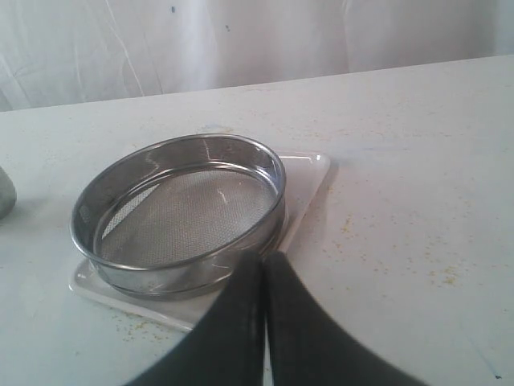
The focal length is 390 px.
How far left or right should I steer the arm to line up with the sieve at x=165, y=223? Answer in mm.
left by 96 millimeters
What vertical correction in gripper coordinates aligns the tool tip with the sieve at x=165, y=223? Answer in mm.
down by 121 millimeters
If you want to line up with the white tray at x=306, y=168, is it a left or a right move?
right
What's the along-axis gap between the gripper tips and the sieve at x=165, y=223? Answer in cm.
28.0 centimeters
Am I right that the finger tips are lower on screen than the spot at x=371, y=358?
no
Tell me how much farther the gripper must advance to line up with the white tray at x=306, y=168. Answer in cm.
33.7 centimeters
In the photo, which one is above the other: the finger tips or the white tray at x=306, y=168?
the white tray at x=306, y=168
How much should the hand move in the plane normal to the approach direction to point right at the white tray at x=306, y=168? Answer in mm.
right by 61 millimeters; down by 80 millimeters
